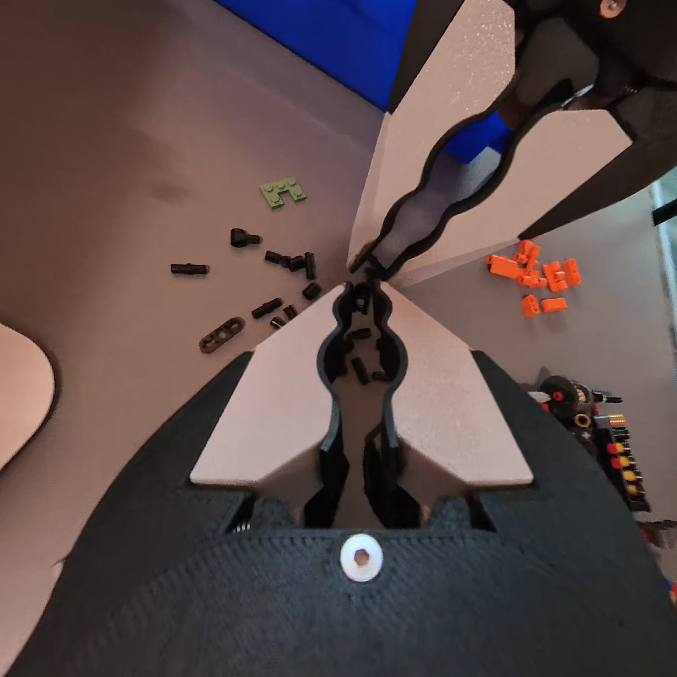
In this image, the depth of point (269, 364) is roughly 93 mm.
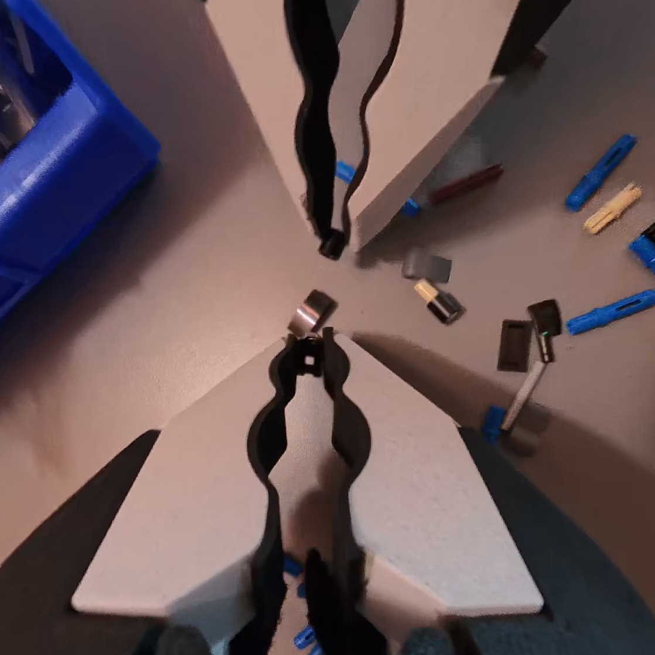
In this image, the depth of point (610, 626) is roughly 58 mm.
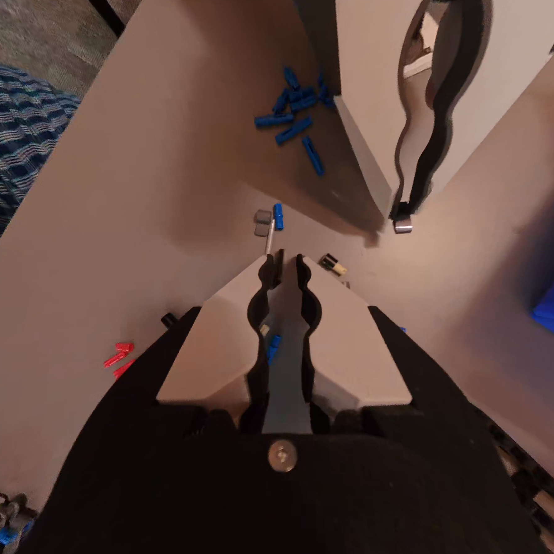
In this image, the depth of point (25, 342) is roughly 171 mm.
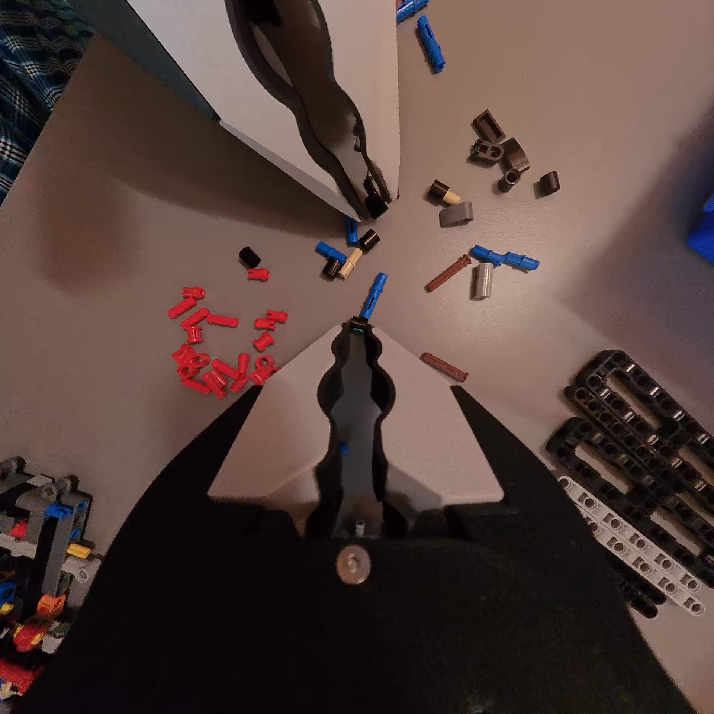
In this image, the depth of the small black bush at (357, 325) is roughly 148 mm.
